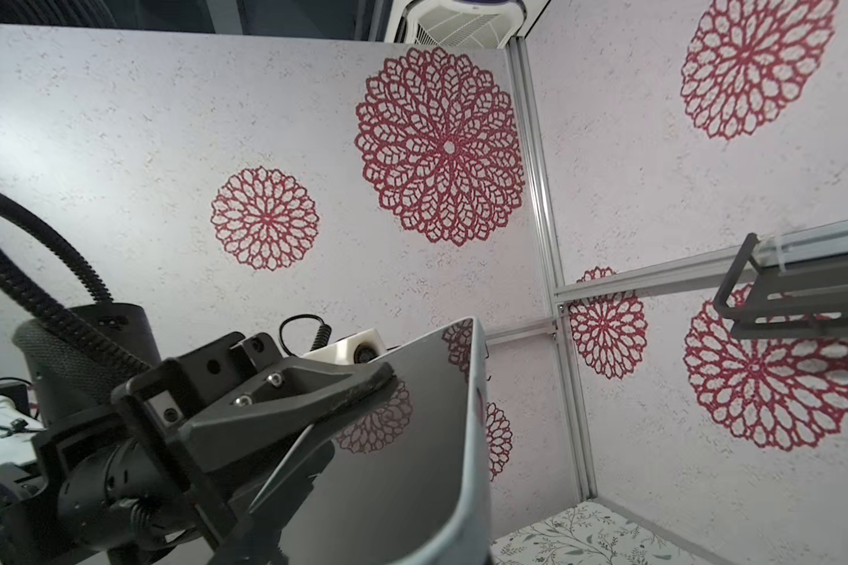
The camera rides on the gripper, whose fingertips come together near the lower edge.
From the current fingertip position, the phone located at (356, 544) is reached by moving eighteen millimetres to the left, twenty-one millimetres up and twelve millimetres back.
